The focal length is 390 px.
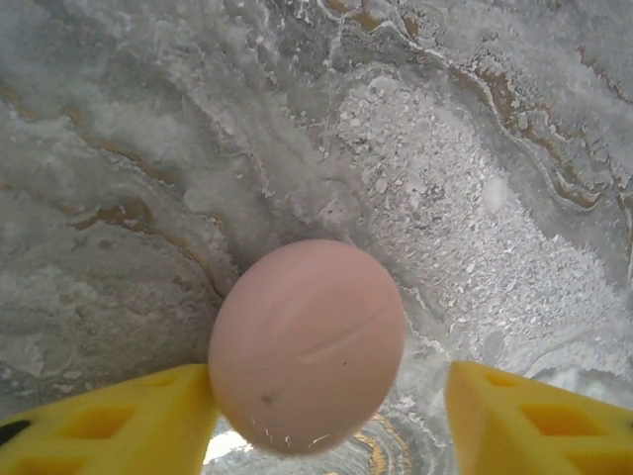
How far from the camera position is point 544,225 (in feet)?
0.481

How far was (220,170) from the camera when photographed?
0.090 m

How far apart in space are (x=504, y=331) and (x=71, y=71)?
0.150 meters

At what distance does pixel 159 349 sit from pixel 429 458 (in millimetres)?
98

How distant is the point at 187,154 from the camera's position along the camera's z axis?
0.087 metres

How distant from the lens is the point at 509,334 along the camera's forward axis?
0.470 feet

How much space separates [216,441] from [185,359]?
0.023 m

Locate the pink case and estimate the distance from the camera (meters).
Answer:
(308, 341), 0.076 meters

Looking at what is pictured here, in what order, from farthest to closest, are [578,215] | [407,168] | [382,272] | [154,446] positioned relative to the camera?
[578,215], [407,168], [382,272], [154,446]

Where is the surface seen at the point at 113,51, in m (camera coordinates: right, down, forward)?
(-0.043, -0.038, 0.078)

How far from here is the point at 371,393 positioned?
0.085 m

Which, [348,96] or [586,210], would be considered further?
[586,210]

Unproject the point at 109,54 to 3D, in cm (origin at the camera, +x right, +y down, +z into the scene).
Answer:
(-4.3, -3.7, 7.8)

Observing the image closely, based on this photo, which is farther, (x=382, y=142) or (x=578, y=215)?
(x=578, y=215)

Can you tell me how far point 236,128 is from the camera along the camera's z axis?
0.300ft

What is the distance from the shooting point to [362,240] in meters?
0.110

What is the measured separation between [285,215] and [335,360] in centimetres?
3.9

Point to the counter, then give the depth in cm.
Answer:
(495, 148), 13.1 cm

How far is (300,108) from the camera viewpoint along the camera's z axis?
9.8 centimetres
